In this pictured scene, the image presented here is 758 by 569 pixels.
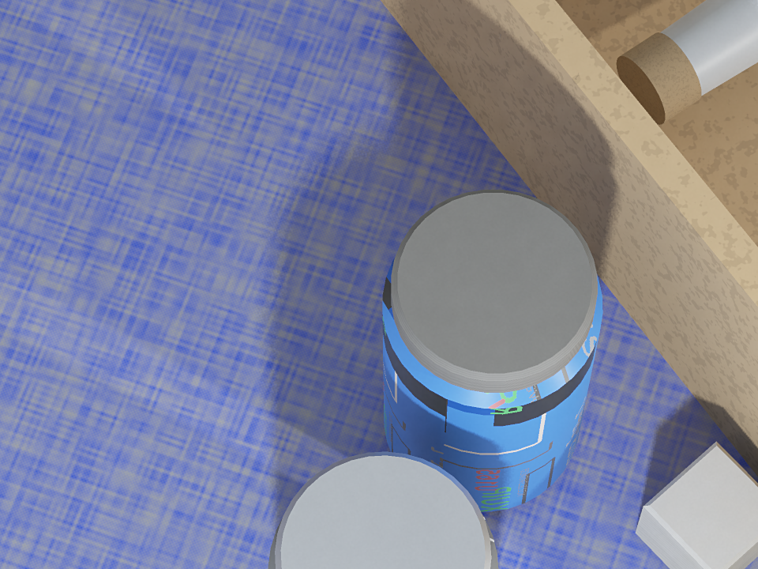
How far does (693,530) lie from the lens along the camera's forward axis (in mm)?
919

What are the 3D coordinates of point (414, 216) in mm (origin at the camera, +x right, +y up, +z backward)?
(14, 26, -1003)

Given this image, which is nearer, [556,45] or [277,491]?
[556,45]

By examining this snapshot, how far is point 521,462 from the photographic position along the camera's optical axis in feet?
2.972

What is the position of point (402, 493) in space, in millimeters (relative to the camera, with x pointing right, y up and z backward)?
(8, -67, -843)

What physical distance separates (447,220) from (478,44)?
0.131m

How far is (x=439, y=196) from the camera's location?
1007 millimetres

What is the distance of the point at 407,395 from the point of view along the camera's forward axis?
875mm

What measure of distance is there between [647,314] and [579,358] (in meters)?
0.123

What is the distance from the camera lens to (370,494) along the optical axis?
0.843 metres

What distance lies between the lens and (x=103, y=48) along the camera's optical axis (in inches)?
40.60

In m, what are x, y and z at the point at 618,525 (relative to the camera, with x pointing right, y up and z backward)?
(0.088, -0.088, -0.957)

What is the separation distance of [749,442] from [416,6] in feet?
0.688

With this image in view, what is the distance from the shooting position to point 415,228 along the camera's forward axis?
0.849 meters

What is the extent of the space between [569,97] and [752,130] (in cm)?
13.4

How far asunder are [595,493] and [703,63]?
0.538 feet

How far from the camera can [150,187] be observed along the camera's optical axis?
1009 mm

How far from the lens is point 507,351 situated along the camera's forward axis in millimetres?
833

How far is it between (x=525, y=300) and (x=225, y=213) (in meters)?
0.199
